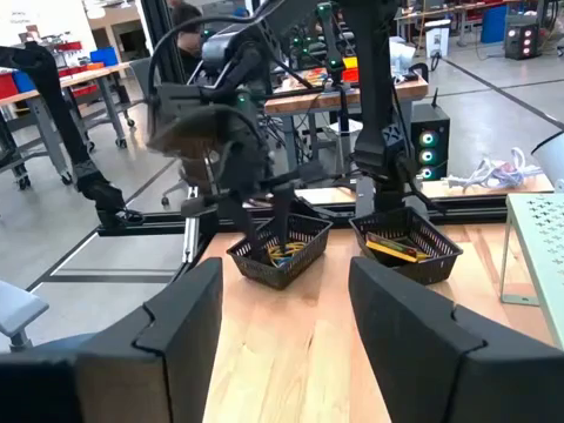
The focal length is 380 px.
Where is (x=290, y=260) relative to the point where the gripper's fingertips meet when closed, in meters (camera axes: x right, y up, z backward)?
(0.009, -0.055, -0.470)

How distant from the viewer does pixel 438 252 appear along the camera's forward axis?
1.920 ft

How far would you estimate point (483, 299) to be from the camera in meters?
0.526

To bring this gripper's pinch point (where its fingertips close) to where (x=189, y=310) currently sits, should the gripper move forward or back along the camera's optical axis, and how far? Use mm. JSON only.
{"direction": "back", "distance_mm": 39}

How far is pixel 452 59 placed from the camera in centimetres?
597.4

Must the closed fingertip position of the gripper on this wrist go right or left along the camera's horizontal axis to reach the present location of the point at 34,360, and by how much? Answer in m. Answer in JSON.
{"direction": "left", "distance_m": 0.025}

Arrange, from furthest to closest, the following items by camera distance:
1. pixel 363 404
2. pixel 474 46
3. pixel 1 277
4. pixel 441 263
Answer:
pixel 474 46, pixel 1 277, pixel 441 263, pixel 363 404

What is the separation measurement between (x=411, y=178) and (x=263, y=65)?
34.7 cm

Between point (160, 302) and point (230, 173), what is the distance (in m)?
0.366

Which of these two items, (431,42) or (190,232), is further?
(431,42)

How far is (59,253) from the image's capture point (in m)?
2.584

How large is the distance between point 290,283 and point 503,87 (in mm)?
4887

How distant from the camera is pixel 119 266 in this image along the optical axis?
7.651 ft

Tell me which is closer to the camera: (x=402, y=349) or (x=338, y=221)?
(x=402, y=349)

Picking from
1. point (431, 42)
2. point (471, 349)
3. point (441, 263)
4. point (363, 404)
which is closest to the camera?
point (471, 349)

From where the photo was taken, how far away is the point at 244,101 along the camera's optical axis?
1.483 ft

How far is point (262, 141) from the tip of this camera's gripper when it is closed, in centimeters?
35.7

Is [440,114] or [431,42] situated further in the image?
[431,42]

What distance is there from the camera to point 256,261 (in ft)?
1.942

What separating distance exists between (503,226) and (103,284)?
2.098 meters

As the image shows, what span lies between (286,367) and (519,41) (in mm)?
6635

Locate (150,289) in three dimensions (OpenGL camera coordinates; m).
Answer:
(-0.719, -0.427, -2.047)

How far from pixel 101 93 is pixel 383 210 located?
488.4 cm

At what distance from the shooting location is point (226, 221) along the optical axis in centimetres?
80.4

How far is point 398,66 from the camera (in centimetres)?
193.5

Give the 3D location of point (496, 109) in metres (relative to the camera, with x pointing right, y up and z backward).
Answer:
(2.092, 0.996, -3.878)

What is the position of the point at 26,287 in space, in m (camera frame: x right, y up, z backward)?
(-1.580, -0.469, -2.243)
